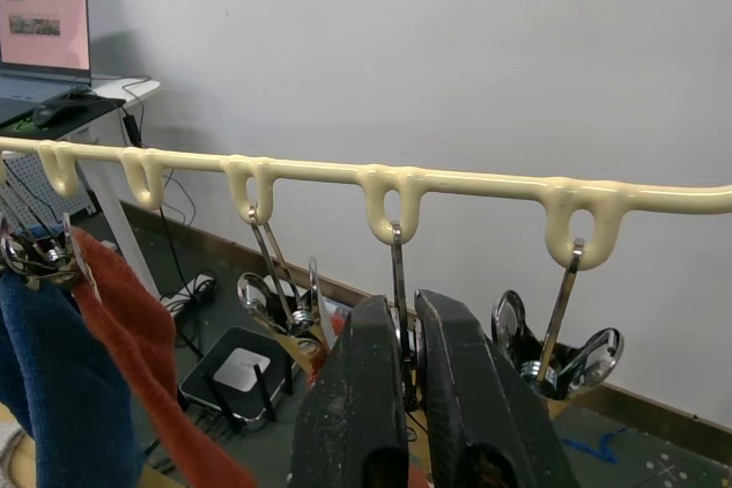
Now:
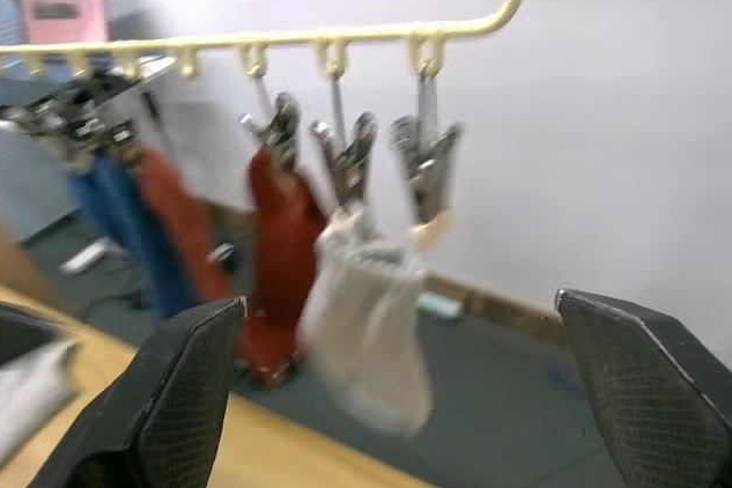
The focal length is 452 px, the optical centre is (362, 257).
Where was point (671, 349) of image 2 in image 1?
on the gripper
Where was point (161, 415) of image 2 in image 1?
on the gripper
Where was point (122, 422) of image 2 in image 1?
on the gripper
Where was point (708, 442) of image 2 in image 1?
on the gripper
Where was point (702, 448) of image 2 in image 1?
on the gripper
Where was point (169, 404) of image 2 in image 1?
on the gripper
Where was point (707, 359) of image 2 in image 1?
on the gripper
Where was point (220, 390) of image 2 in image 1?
on the gripper
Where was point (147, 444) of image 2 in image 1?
on the gripper
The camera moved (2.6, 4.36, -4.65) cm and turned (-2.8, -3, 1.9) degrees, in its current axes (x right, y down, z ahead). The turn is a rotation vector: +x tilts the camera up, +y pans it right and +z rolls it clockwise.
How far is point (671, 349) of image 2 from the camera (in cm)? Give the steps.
Match in image 1: it moves with the camera, so can't triangulate
Estimated depth ≈ 6.9 cm
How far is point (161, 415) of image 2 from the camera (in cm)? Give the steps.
Match in image 1: it moves with the camera, so can't triangulate
Estimated depth ≈ 6.4 cm
